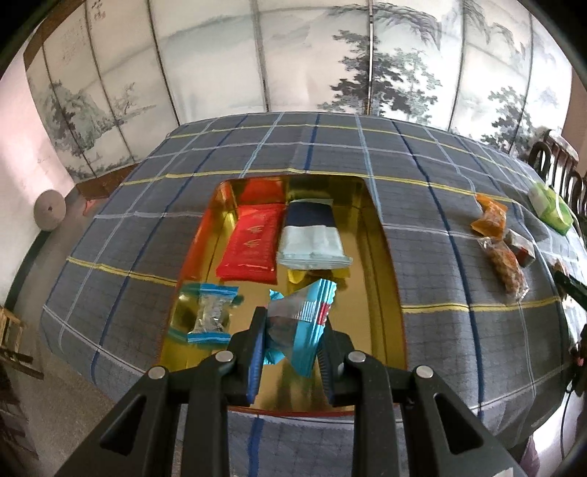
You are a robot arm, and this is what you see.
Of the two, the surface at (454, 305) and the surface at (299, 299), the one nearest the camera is the surface at (299, 299).
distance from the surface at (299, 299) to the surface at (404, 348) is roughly 9 centimeters
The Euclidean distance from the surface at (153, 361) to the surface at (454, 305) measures 31 centimeters.
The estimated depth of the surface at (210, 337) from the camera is 18 centimeters.
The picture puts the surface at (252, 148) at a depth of 41 centimeters.
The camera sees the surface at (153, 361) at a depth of 17 centimeters.
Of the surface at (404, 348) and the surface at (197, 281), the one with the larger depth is the surface at (197, 281).
